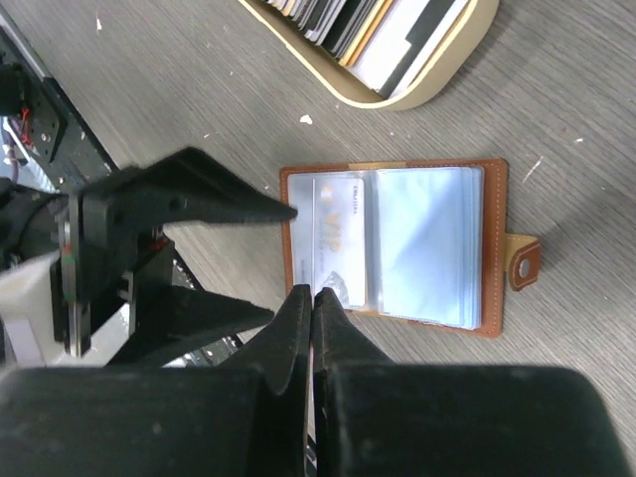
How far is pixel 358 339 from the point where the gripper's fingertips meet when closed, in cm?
5.6

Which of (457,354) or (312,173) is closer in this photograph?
(457,354)

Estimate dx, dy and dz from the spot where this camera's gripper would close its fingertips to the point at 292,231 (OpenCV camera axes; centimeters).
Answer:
(-1.6, -2.5, 16.8)

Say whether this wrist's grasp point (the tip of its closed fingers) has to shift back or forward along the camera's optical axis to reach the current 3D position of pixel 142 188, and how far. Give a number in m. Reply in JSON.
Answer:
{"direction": "forward", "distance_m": 0.063}

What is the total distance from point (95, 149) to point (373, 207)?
0.352 m

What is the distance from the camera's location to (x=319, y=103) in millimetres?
299

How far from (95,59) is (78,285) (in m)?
0.344

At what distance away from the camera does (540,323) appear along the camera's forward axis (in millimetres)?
238

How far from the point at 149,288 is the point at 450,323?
0.191 metres

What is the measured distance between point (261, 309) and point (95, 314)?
10.8cm

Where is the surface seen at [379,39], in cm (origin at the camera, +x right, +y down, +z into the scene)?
(3.6, -11.6, 24.9)

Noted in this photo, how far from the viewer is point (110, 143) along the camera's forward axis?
456 millimetres

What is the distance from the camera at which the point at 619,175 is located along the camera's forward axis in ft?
0.678

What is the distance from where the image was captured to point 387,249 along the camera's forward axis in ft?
0.896

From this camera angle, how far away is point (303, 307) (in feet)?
0.389

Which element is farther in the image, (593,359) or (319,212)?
(319,212)

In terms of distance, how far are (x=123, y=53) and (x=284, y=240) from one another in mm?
259

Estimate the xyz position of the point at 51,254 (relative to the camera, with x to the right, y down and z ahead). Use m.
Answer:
(-0.142, 0.009, 0.228)

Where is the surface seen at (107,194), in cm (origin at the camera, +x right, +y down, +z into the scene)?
(-9.4, -2.0, 19.2)

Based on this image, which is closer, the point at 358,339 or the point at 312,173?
the point at 358,339

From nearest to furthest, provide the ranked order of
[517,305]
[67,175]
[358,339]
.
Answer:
1. [358,339]
2. [517,305]
3. [67,175]

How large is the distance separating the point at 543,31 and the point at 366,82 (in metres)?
0.096

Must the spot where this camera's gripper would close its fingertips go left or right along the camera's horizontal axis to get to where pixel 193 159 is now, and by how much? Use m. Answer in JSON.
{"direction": "left", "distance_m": 0.073}

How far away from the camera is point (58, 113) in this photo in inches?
19.54

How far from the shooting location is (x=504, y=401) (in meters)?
0.032

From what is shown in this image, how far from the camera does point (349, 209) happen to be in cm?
28.5

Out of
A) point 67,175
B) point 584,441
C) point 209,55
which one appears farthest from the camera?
point 67,175
